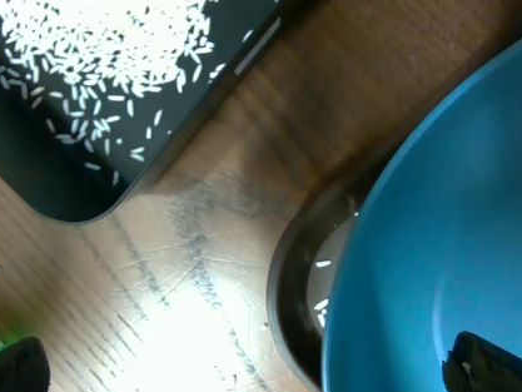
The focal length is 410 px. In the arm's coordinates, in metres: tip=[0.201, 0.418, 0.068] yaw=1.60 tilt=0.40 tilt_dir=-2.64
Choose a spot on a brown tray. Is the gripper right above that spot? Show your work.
Brown tray: at (284, 294)
Where the gripper would land: (272, 301)
Gap right in the picture ≈ 0.005 m
Gap up in the picture ≈ 0.002 m
Picture right, in the arm's axes = (cos(yaw), sin(yaw)) = (cos(1.60), sin(1.60)) = (-0.029, 1.000)
Picture up, in the arm's axes = (-sin(yaw), cos(yaw)) = (-1.000, -0.029)
Move = gap right · picture right + gap up · picture up = 0.005 · (-0.029, 1.000) + 0.002 · (-1.000, -0.029) = (-0.002, 0.005) m
New position = tip + move = (0.201, 0.418) + (-0.002, 0.005) = (0.199, 0.423) m
Distance to move = √((-0.002)² + 0.005²) = 0.005 m
Lined up (within 0.02 m)? 0.005 < 0.02, so yes
